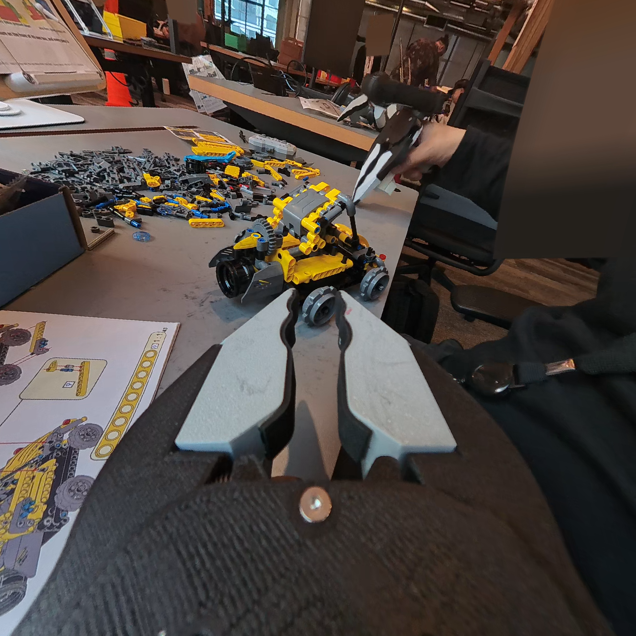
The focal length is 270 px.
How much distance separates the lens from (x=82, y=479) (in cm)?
12.3

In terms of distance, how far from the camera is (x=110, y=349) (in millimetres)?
179

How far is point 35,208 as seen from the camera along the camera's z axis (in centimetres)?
18.8

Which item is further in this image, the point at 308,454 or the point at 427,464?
the point at 308,454

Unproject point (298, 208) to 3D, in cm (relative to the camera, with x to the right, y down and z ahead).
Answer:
(-1.6, -9.1, 22.2)

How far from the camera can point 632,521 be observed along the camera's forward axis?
0.436 ft

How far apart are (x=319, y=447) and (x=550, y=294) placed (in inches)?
104.07

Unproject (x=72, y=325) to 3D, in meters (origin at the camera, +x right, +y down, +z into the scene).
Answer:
(-0.170, 0.005, 0.185)

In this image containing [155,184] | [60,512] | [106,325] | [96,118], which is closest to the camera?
[60,512]

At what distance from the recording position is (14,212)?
174 mm

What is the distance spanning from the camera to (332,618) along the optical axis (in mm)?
38

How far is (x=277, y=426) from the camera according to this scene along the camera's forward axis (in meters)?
0.070

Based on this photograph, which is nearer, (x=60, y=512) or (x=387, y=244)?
(x=60, y=512)

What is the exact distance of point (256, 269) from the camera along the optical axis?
0.220m

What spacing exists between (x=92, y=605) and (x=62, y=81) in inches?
25.09

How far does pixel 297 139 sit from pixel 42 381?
0.883m

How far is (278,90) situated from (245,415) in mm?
1360
